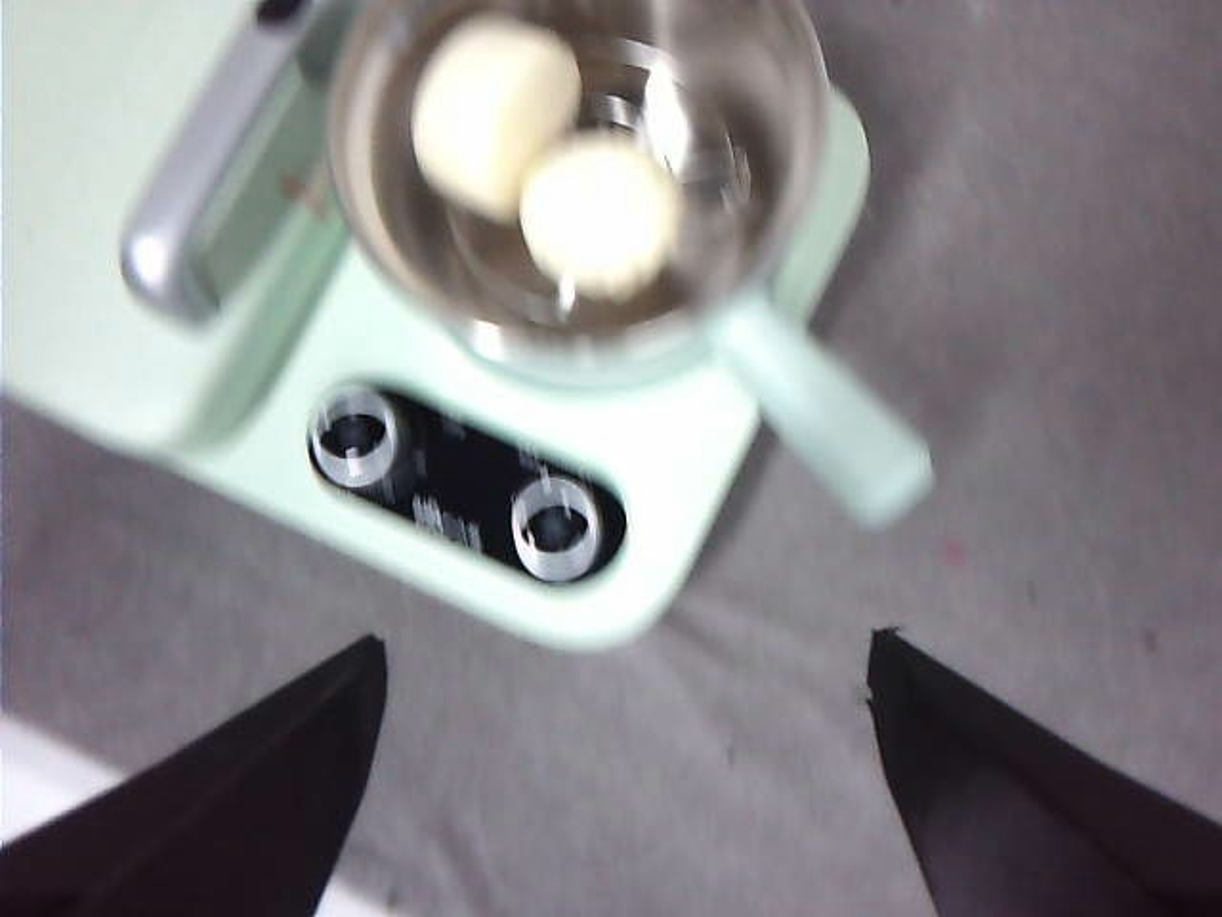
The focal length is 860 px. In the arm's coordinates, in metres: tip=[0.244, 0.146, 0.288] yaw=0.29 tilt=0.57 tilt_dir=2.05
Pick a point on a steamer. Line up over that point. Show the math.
Steamer: pixel (764, 134)
Going straight down, the gripper lands at: (691, 635)
Error right in the image ≈ 0.027 m
Error up in the image ≈ 0.165 m
Image right, in the arm's axes = (cos(yaw), sin(yaw)) = (cos(0.29), sin(0.29)) = (0.958, 0.286)
Image up, in the arm's axes = (-sin(yaw), cos(yaw)) = (-0.286, 0.958)
Move = error right × image right + error up × image up = 0.027 × (0.958, 0.286) + 0.165 × (-0.286, 0.958) = (-0.021, 0.166) m
New position = tip + move = (0.244, 0.146) + (-0.021, 0.166) = (0.223, 0.312) m
Length of the move = √((-0.021)² + 0.166²) = 0.167 m
Lined up already (within 0.02 m)? 0.167 ≥ 0.02, so no
